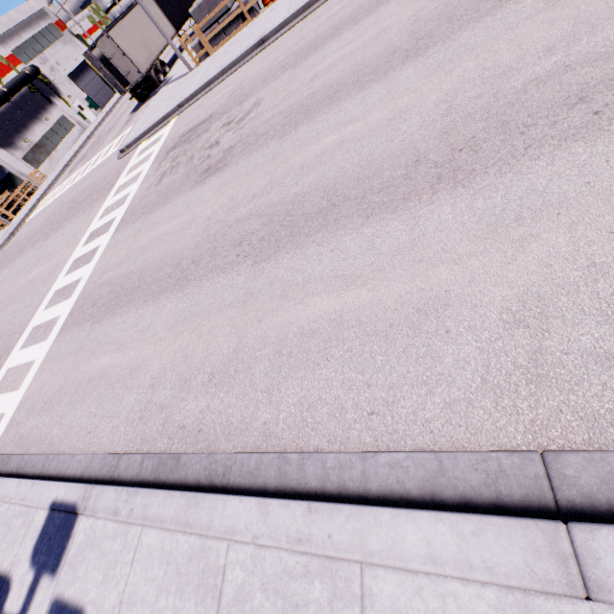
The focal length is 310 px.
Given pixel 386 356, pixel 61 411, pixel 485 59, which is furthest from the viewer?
pixel 61 411

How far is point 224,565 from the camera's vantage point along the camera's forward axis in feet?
8.66

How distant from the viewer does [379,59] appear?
6484 mm

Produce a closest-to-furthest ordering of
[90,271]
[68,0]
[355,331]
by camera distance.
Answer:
[355,331] → [90,271] → [68,0]

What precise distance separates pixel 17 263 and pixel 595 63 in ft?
78.8

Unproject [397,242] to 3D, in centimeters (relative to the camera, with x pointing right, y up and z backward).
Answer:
(111, 79, -377)

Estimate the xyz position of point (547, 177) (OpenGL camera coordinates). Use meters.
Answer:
(2.48, 1.34, -3.16)

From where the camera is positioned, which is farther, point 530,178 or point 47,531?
point 47,531

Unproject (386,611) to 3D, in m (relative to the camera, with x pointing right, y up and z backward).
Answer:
(0.51, -1.95, -1.96)

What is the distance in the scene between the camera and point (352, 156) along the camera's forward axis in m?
5.20

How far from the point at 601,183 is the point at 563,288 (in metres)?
1.17

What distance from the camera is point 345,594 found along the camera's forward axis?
6.93 feet

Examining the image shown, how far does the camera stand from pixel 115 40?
19.7 metres

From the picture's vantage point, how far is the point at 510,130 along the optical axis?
12.2ft

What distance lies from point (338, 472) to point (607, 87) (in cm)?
488

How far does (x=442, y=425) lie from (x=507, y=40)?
18.6 ft

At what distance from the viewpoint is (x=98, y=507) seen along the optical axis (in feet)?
12.4

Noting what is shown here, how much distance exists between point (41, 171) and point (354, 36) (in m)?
40.3

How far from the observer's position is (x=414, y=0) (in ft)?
23.0

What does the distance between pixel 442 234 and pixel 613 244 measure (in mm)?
1403

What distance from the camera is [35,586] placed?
12.1ft

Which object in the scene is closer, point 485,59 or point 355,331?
point 355,331

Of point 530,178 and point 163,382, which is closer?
point 530,178
